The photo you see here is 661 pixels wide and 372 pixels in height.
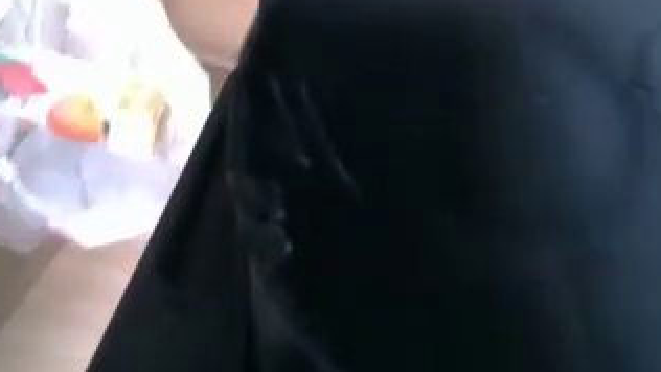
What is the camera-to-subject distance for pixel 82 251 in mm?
806

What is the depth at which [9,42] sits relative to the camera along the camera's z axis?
50.1 centimetres

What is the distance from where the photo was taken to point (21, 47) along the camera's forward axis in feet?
1.658

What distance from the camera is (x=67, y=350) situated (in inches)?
27.46

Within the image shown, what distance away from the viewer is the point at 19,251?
713 millimetres

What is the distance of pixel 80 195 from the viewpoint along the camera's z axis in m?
0.580

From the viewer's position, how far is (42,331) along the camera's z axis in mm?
709

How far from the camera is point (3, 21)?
483mm
